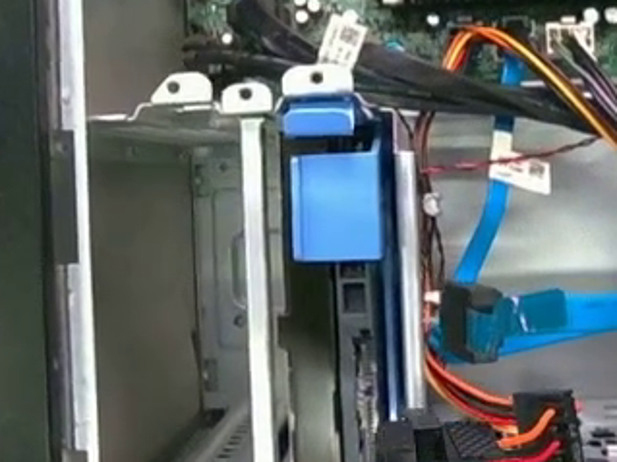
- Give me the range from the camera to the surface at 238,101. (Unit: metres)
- Approx. 0.189 metres.
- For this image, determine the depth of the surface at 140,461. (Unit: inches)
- Approx. 9.9 inches.
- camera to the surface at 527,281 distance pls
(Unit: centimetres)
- Approx. 33.5 centimetres.
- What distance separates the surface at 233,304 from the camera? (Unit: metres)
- Approx. 0.352 metres.
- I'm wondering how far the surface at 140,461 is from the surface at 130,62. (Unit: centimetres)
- Approx. 12.5 centimetres.
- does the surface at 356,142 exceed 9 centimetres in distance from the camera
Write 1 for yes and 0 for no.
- 1
